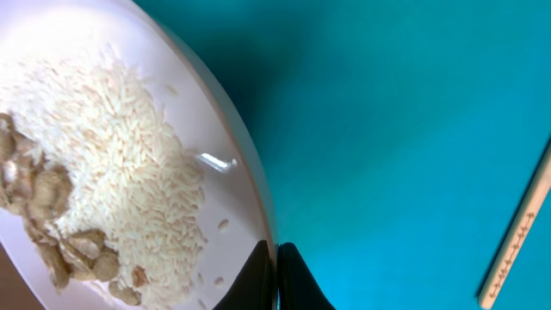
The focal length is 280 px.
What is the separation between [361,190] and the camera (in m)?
0.171

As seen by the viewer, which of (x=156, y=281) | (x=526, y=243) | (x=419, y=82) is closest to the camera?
(x=156, y=281)

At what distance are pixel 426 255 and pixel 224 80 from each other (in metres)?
0.168

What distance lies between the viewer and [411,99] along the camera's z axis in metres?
0.150

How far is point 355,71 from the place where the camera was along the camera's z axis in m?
0.148

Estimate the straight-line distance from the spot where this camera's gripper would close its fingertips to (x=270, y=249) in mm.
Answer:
12

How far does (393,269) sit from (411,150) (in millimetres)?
85

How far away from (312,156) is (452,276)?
12.7 centimetres

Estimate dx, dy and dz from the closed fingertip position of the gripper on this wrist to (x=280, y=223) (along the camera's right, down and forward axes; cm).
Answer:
(0.3, 1.1, 8.9)

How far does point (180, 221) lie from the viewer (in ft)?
0.374

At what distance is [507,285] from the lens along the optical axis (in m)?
0.182

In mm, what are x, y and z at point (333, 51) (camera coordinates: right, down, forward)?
(30, -55, 146)

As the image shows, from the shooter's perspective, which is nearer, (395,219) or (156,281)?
(156,281)

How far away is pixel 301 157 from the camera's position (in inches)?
6.58

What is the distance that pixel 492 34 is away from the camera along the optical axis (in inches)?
5.34

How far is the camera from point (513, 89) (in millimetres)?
143

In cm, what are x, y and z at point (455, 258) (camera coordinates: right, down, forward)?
(11.6, 6.7, 18.0)

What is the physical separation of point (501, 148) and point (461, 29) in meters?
0.069

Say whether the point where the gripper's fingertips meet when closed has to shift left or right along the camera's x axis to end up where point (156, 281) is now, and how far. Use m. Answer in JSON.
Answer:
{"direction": "left", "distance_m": 0.053}

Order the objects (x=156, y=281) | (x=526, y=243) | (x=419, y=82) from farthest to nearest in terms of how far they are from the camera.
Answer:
(x=526, y=243) > (x=419, y=82) > (x=156, y=281)

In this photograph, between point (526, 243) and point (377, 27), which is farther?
point (526, 243)

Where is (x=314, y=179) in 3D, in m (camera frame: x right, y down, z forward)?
(0.023, 0.015, 0.171)

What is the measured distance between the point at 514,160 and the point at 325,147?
0.105 meters

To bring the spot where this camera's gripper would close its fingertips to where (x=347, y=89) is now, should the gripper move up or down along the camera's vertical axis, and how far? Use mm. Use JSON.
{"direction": "up", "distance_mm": 69}

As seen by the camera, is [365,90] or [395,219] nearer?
[365,90]

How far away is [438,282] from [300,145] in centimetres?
13.4

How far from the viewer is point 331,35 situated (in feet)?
0.470
